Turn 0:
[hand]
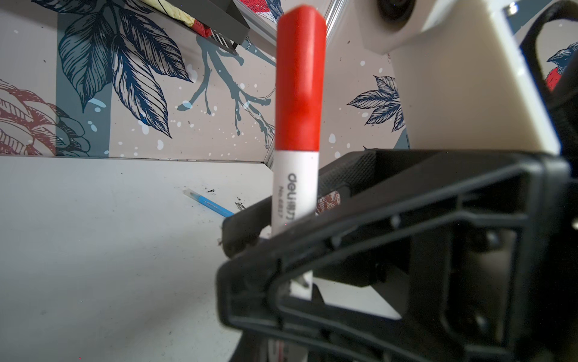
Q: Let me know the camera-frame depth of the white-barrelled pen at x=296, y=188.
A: Roughly 6.2 cm.
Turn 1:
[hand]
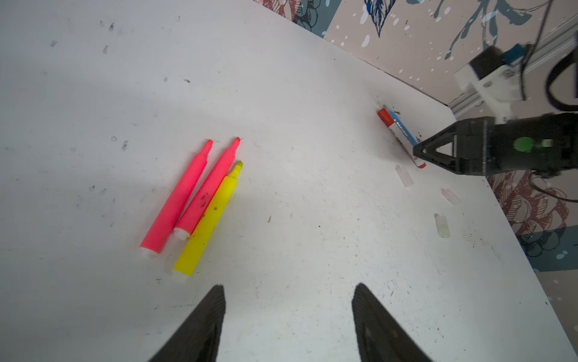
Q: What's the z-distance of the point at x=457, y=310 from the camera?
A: Roughly 30.9 cm.
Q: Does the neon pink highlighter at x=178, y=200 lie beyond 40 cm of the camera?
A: No.
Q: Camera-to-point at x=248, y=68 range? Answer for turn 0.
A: Roughly 65.5 cm.
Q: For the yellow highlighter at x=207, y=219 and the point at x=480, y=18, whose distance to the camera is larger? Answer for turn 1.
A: The point at x=480, y=18.
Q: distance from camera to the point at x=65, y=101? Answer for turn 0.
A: Roughly 41.2 cm.
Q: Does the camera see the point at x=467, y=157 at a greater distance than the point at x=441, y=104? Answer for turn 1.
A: No.
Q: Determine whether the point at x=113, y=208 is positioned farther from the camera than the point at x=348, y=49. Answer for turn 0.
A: No.
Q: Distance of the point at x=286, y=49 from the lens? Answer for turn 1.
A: Roughly 38.9 cm.
